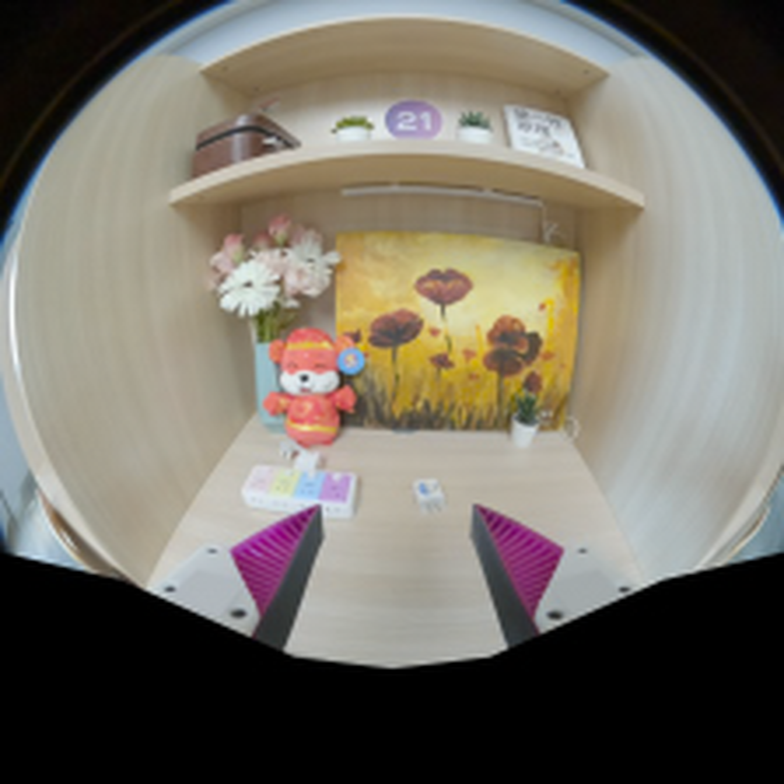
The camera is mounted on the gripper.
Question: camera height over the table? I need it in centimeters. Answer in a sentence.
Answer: The camera is at 37.7 cm.

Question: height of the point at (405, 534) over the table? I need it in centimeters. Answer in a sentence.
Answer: It's 0.0 cm up.

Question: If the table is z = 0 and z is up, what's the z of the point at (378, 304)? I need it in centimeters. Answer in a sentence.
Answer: It's 25.8 cm up.

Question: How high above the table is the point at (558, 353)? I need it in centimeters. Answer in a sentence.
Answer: Its height is 17.9 cm.

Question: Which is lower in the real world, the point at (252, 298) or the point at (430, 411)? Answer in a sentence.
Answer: The point at (430, 411) is lower.

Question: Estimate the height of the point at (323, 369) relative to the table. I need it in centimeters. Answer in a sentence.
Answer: Its height is 15.9 cm.

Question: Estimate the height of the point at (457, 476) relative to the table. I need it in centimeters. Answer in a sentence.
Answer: It's 0.0 cm up.

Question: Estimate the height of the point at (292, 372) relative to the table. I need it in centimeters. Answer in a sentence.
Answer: It's 16.0 cm up.

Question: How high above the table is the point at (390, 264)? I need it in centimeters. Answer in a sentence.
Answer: It's 33.4 cm up.

